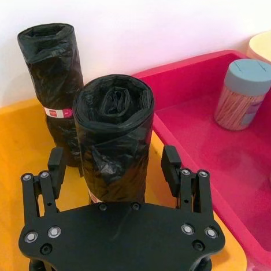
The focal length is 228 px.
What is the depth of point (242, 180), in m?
0.257
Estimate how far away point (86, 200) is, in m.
0.255
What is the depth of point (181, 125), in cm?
32.4
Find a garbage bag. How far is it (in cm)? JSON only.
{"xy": [115, 137], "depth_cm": 10.2}
